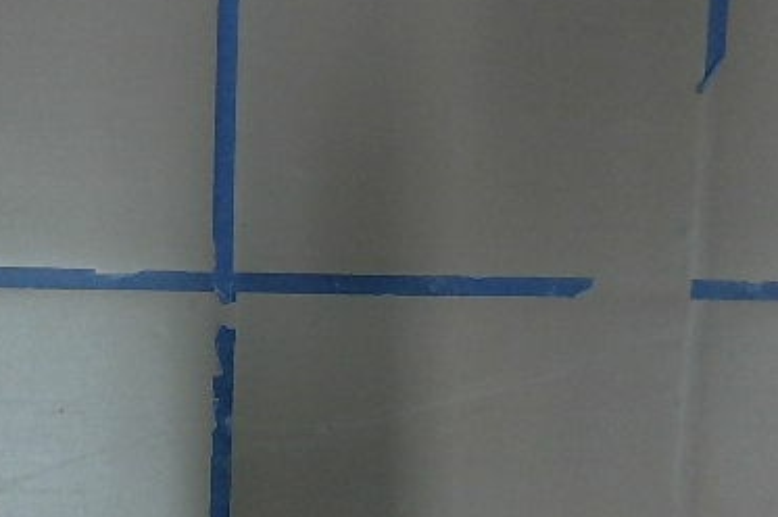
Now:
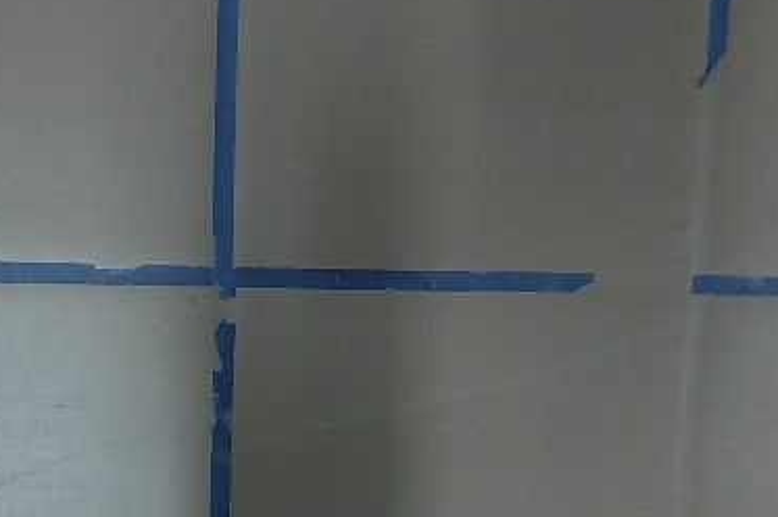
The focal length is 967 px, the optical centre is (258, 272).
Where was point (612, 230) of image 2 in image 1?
[611, 235]
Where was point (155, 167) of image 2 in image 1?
[155, 172]
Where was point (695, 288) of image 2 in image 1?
[694, 293]
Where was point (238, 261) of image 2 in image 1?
[238, 266]
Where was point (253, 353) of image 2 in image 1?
[253, 357]
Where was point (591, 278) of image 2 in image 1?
[590, 282]
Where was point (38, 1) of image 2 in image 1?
[39, 6]
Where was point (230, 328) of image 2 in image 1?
[230, 333]
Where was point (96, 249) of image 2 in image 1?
[97, 253]
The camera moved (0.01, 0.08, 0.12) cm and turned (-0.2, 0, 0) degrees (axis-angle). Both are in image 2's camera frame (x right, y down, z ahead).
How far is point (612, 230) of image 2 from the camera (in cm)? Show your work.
In image 1: (611, 235)
Lens distortion: small
Without the rotation = (611, 235) rotated by (0.2, 0, 0) degrees = (611, 232)
Parallax in y = 232 − 230 = 2 px, too small to triangulate
Estimated depth ≈ 48.8 cm
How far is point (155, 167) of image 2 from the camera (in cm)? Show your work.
In image 1: (155, 172)
Lens distortion: small
Without the rotation = (155, 172) rotated by (0.2, 0, 0) degrees = (155, 169)
Parallax in y = 169 − 167 = 2 px, too small to triangulate
Estimated depth ≈ 47.0 cm
